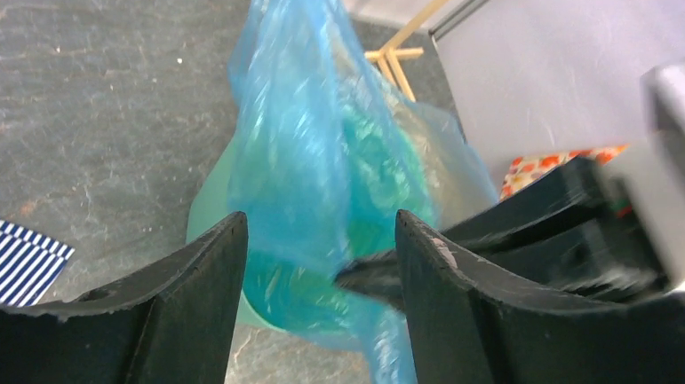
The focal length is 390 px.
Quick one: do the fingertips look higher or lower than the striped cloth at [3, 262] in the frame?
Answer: The fingertips are higher in the frame.
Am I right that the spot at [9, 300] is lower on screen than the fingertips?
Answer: Yes.
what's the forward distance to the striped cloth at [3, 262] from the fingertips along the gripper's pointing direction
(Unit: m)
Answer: Still 0.107m.
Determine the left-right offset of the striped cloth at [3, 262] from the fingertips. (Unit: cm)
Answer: Roughly 34.3cm to the left.
